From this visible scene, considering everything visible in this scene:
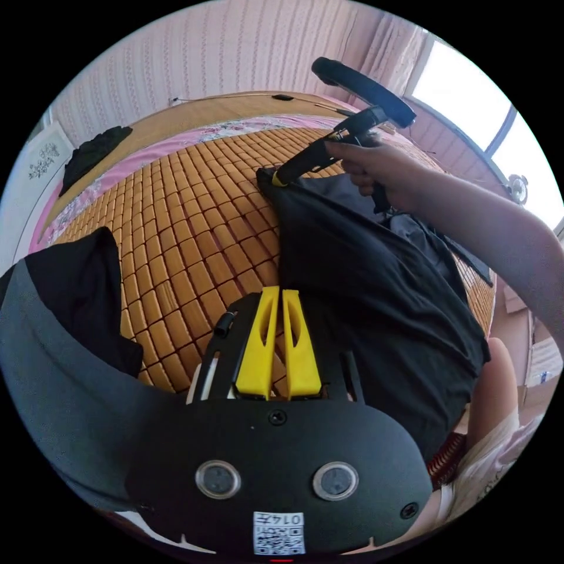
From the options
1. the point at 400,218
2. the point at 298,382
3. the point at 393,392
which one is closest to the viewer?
the point at 298,382

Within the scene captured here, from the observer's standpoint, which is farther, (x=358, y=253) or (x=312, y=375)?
(x=358, y=253)

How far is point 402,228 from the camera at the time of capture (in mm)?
222

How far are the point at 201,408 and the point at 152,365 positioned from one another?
13.0 cm

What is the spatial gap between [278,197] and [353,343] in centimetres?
20.0

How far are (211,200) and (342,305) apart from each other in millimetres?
214

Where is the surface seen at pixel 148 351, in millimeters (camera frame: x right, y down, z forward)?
(-136, 64, 124)

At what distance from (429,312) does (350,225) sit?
156mm

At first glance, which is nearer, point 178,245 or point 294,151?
point 178,245

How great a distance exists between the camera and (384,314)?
0.530ft

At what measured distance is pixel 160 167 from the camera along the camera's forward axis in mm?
221

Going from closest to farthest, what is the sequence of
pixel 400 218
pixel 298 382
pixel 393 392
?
pixel 298 382 → pixel 393 392 → pixel 400 218

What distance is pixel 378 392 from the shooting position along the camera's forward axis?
139 millimetres

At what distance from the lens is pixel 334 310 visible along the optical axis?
0.170 m

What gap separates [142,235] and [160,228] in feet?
0.097

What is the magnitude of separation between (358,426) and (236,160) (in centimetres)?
36.1

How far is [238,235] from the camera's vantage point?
18.2 centimetres

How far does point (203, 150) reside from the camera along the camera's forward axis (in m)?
0.251

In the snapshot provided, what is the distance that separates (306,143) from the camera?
0.997 feet

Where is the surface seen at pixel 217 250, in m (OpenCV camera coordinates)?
(-0.075, -0.040, 0.171)

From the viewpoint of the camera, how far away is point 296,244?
0.594ft

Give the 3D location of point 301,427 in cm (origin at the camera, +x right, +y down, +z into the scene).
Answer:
(0.5, 4.5, 4.2)

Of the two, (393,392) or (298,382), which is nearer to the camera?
(298,382)
